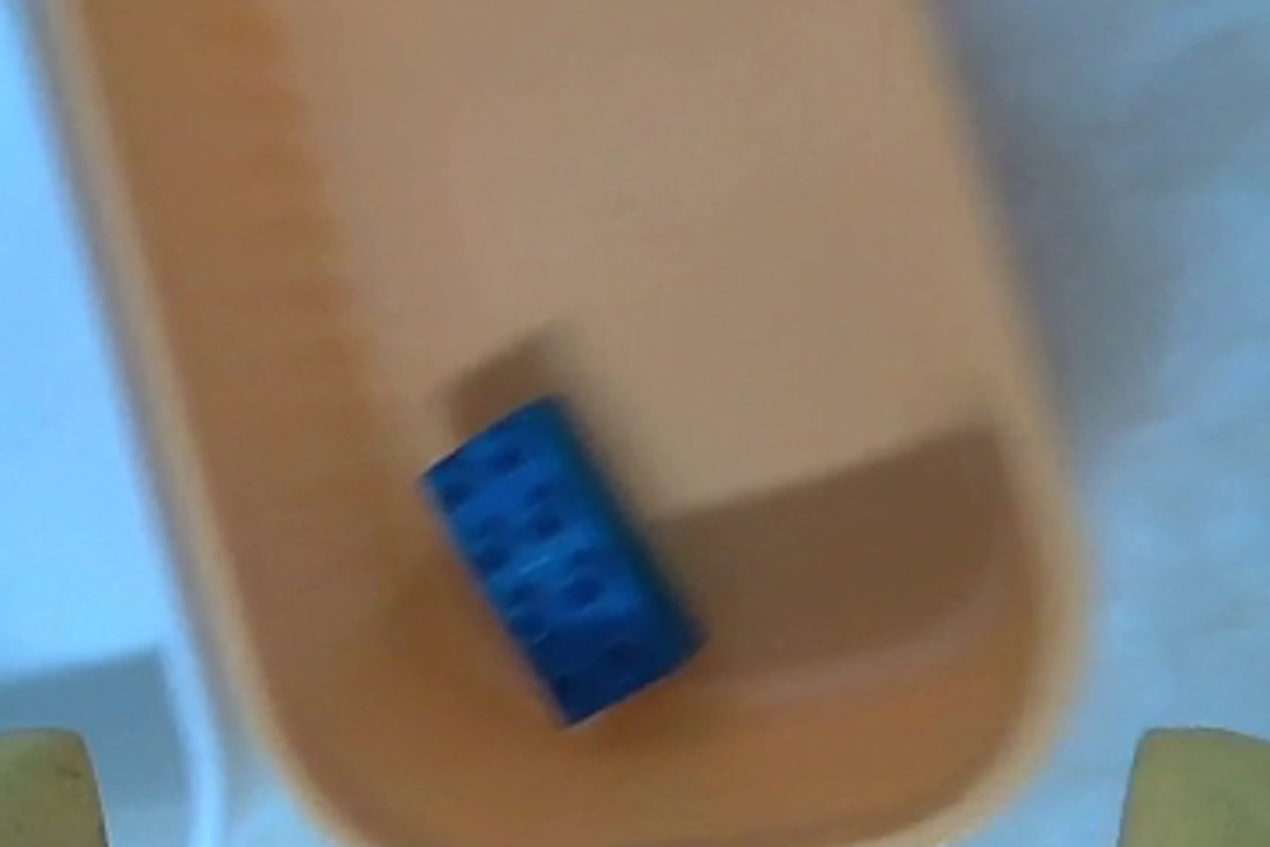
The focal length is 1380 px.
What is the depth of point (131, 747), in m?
0.366
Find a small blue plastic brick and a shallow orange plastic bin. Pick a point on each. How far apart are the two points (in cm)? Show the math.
Small blue plastic brick: at (558, 561), depth: about 29.1 cm
Shallow orange plastic bin: at (498, 54), depth: about 31.1 cm
Difference in the image plane: about 11.1 cm
Depth difference = 31.1 - 29.1 = 2.0 cm
Straight-line distance = sqrt(difference in the image plane^2 + depth difference^2) = sqrt(11.1^2 + 2.0^2) = 11.3 cm
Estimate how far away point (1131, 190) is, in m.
0.266
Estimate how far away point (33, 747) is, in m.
0.085
